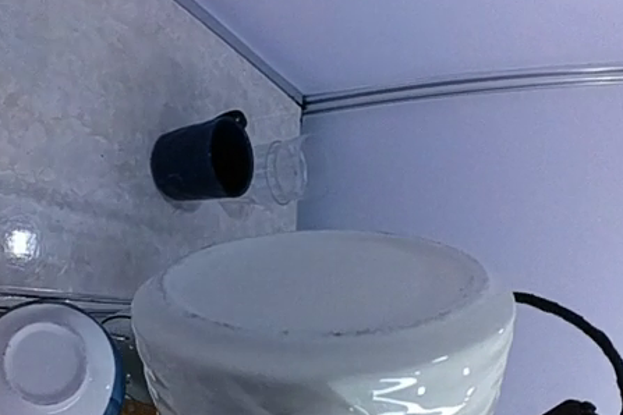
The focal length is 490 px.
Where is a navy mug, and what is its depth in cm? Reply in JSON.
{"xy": [201, 162], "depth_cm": 49.2}
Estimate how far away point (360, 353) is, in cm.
9.0
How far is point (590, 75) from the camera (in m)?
0.752
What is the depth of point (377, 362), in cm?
8.9
